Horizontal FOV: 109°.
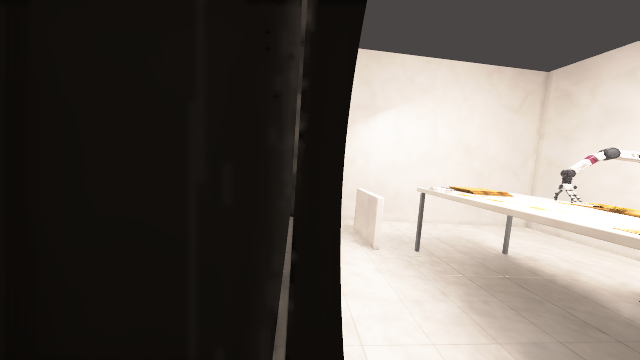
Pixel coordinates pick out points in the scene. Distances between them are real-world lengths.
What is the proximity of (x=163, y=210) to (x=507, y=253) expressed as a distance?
3649 millimetres

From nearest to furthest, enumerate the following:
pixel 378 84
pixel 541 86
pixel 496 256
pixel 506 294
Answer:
pixel 506 294 → pixel 496 256 → pixel 378 84 → pixel 541 86

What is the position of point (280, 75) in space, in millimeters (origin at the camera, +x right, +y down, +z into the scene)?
(-103, -272, 602)

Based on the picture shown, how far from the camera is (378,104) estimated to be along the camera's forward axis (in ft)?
12.586

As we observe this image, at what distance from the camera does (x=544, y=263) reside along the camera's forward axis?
2584 mm

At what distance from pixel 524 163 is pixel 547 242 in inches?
58.37

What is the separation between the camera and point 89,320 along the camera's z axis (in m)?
0.066

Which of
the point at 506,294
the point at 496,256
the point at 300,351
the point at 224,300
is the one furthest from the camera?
the point at 496,256

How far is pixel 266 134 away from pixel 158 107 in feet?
1.056

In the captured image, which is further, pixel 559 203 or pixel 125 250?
pixel 559 203

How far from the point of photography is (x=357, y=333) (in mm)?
1315

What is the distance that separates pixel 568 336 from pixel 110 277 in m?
2.273

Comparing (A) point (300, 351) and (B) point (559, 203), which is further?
(B) point (559, 203)

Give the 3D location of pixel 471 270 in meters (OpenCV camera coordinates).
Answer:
(1.479, 0.884, 2.263)

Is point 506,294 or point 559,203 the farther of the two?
point 559,203

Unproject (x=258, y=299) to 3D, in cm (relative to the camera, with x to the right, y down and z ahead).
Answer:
(-11.7, 22.8, 44.2)

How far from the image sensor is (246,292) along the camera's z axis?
0.311 m

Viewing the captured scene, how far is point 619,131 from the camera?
10.278 feet

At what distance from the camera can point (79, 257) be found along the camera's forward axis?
6.2 centimetres

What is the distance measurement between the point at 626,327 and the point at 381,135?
3.082m

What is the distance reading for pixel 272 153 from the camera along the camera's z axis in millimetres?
527

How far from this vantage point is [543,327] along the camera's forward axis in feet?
4.867

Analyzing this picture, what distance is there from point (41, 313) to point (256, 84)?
0.920ft
